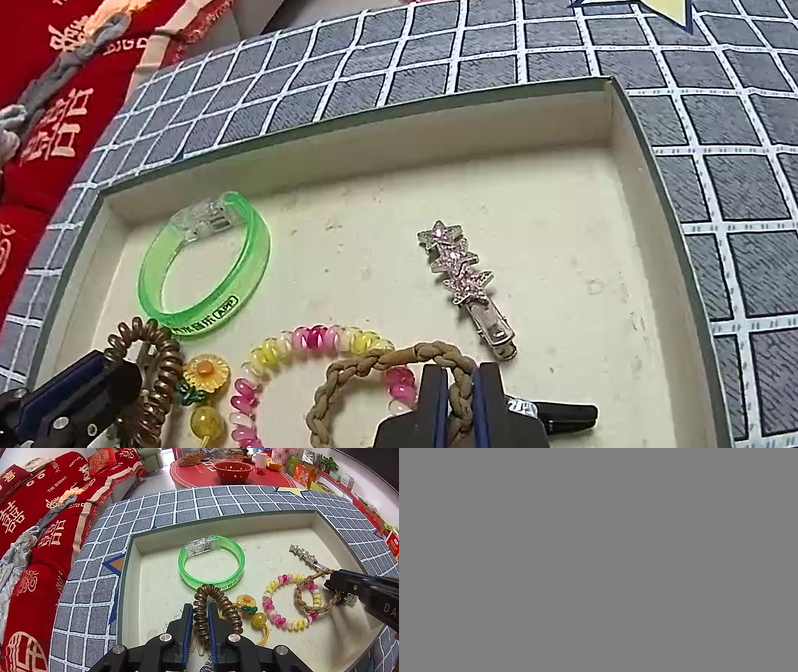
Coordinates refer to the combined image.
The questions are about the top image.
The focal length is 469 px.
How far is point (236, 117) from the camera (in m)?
0.281
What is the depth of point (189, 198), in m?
0.225
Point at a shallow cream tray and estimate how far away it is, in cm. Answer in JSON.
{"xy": [651, 216], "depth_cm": 15.0}
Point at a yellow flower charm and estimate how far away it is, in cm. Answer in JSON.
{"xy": [206, 379], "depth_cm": 16.3}
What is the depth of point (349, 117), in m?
0.192
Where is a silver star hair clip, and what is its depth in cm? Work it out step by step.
Pixel: (464, 284)
Endpoints: (453, 303), (493, 279)
Size in pixels = √((493 − 453)² + (303 − 279)²) = 47 px
Physical size ≈ 1.6 cm
Distance = focal length × physical size / size in pixels = 469 × 1.6 / 47 = 16.0 cm
